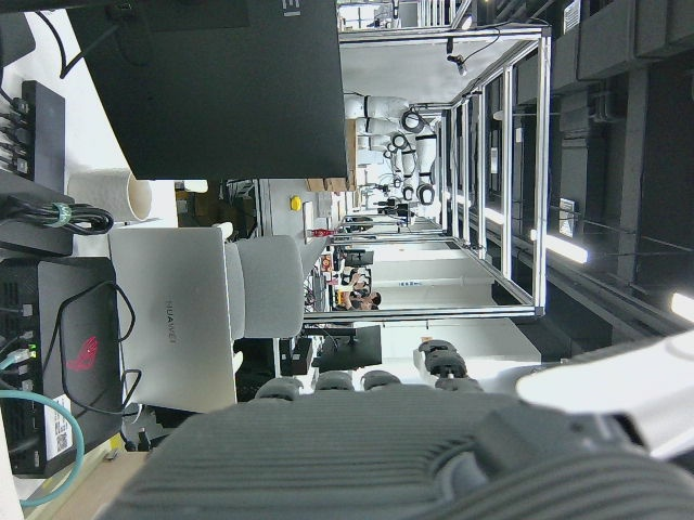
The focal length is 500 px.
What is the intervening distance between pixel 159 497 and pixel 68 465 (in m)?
0.70

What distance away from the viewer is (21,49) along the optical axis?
611mm

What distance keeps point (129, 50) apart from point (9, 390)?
1.384 feet

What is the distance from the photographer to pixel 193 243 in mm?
777

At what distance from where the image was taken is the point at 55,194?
63.8 cm

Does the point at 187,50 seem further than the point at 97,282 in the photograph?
No

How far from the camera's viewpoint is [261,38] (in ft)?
1.96

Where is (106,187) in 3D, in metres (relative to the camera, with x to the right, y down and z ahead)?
(-0.346, -0.109, 0.719)

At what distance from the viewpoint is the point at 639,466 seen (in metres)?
0.07

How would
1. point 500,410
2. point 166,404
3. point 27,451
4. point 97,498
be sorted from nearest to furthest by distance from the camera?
point 500,410 → point 27,451 → point 97,498 → point 166,404

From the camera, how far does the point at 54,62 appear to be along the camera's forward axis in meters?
0.70

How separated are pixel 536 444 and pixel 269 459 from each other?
45 mm

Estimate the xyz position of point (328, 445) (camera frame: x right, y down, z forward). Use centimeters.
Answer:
(-0.4, 3.3, 9.1)

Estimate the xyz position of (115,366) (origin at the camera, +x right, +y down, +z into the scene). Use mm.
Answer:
(-360, 160, 777)

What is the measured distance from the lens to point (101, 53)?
0.63 m

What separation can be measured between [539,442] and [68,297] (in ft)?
2.33

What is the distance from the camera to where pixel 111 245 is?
2.630ft

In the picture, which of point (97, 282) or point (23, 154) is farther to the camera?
point (97, 282)

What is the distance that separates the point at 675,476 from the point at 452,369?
170 mm

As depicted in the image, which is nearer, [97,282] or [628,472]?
[628,472]

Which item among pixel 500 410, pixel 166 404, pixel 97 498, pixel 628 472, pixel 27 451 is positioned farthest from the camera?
pixel 166 404

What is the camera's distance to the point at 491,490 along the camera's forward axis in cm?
6.7

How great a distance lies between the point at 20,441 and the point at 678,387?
2.142 feet
